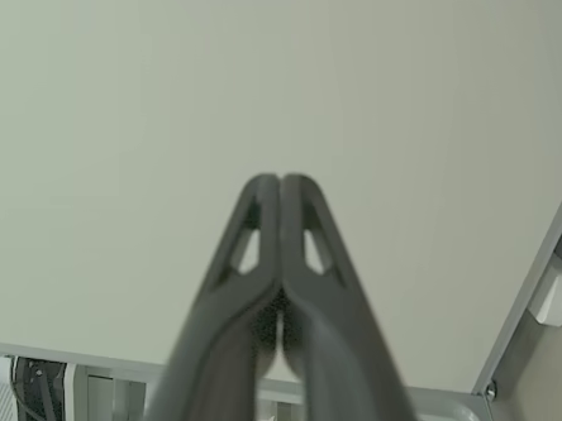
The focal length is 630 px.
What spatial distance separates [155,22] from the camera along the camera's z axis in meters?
0.691

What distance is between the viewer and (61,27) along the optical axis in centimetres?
69.5

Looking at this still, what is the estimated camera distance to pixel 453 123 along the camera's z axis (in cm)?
76.1

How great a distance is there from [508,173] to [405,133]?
0.153 metres

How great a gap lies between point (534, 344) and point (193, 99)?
0.680m

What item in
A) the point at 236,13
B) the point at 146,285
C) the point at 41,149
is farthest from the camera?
the point at 146,285

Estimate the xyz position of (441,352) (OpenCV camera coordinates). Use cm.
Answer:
(25.2, 22.2, 99.5)

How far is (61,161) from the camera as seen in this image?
79.7 centimetres

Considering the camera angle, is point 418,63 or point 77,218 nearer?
point 418,63

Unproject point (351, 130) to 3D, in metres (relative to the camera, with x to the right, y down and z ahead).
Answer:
(0.087, -0.101, 0.769)

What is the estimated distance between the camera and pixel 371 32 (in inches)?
27.40

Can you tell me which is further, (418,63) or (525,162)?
(525,162)

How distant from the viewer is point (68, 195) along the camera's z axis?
0.828 metres

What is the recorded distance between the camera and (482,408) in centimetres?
102.8

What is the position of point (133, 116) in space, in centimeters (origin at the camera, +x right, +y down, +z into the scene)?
(-18.3, -11.7, 76.0)

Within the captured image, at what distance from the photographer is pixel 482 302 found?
0.934 metres

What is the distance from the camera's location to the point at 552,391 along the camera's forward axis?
0.945 metres

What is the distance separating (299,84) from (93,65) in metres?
0.245

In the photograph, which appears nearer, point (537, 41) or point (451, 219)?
point (537, 41)

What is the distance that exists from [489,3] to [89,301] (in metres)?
0.687

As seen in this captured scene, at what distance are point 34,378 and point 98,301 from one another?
0.852ft

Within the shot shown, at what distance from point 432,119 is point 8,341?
729 millimetres

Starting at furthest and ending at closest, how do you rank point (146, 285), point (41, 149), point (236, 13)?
1. point (146, 285)
2. point (41, 149)
3. point (236, 13)
